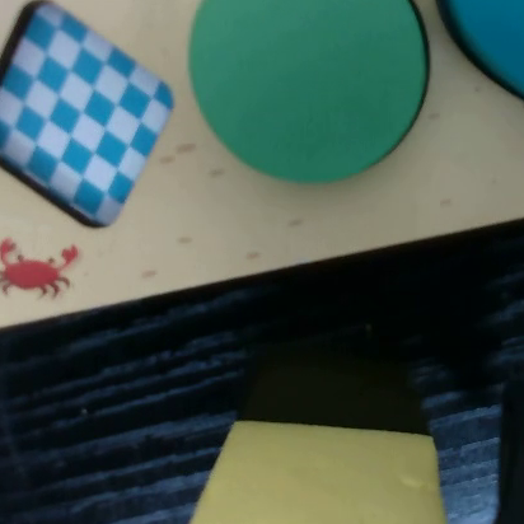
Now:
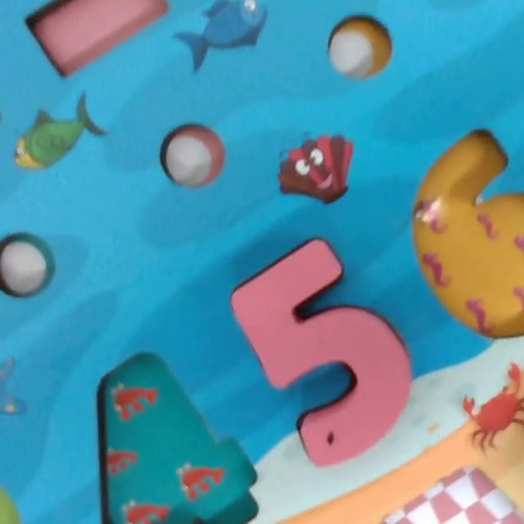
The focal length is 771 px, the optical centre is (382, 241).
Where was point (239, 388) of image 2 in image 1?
out of view
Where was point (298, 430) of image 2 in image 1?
out of view
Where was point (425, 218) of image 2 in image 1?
out of view
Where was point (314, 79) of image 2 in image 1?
out of view
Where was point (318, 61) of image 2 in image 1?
out of view
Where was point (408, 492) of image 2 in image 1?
out of view
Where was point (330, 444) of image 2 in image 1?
out of view
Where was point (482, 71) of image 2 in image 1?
out of view
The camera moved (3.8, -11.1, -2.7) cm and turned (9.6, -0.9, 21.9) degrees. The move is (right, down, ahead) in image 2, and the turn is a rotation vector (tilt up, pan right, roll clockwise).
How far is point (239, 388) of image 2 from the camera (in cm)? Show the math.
Same point in image 1: out of view, so can't triangulate
Depth ~ 15.6 cm
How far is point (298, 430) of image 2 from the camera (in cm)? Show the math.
Same point in image 1: out of view, so can't triangulate
Depth ~ 15.4 cm
